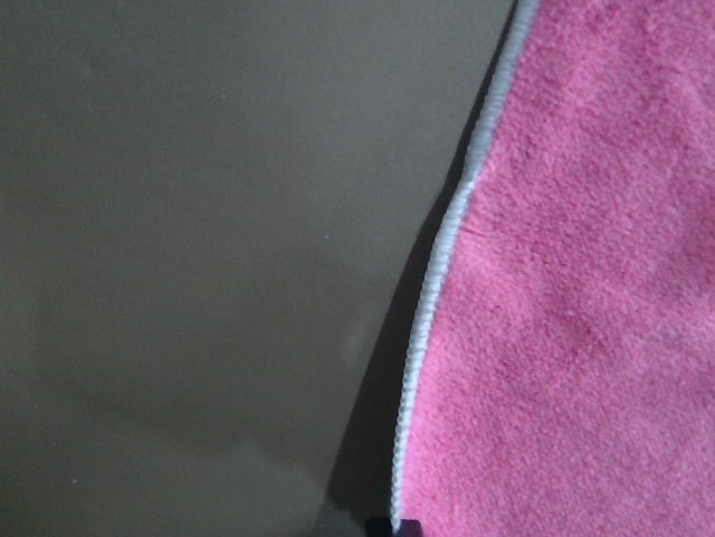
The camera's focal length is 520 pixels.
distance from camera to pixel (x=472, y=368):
0.17m.
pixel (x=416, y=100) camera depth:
0.17m.
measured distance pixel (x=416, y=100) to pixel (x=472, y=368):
0.09m.
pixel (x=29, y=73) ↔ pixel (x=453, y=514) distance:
0.19m.
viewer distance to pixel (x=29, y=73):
0.15m.
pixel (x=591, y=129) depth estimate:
0.17m.
